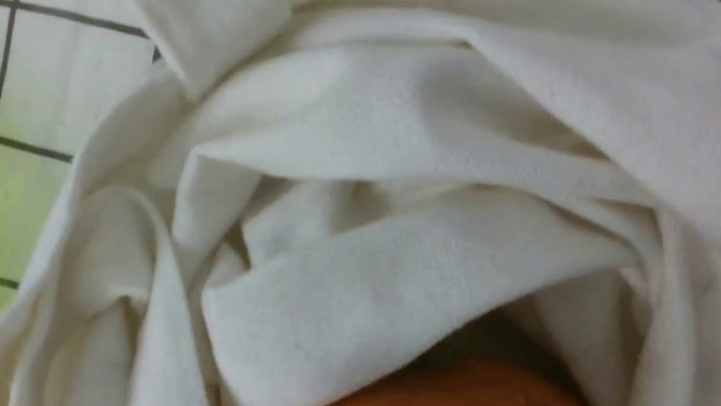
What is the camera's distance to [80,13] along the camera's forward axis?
0.242m

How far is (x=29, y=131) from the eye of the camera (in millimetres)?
242

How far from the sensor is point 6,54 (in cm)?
24.4

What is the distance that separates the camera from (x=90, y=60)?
0.240m

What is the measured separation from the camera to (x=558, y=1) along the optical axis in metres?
0.201

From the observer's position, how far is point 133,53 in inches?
9.35
